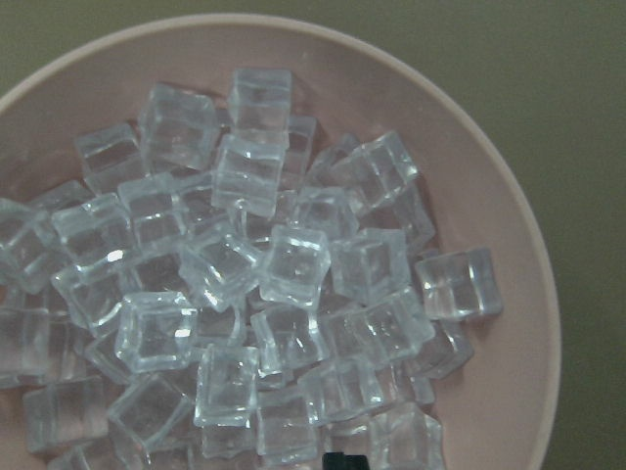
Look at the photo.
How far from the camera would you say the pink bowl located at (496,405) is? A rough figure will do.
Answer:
17 centimetres.
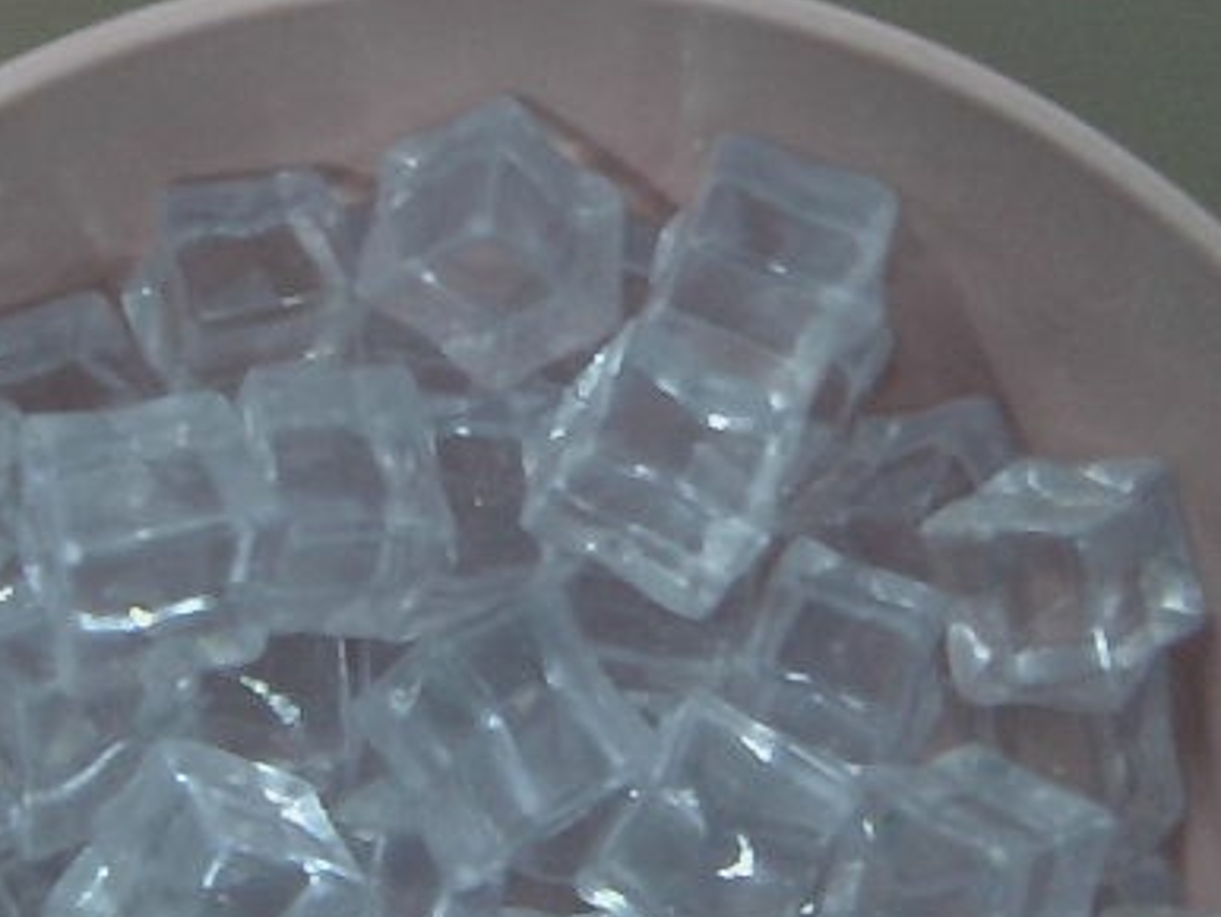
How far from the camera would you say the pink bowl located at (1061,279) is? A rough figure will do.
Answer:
17 centimetres.
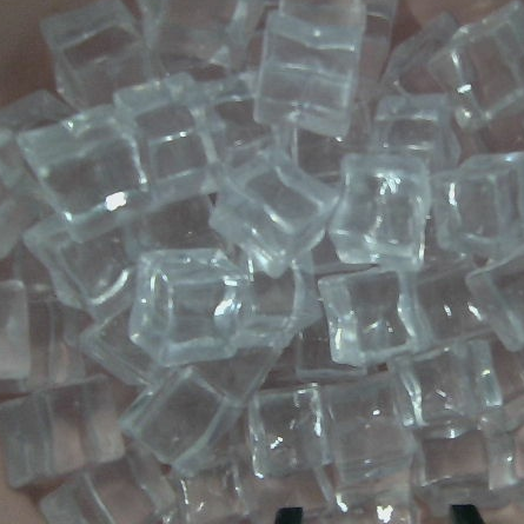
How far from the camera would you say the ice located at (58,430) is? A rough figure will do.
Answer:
15 centimetres.
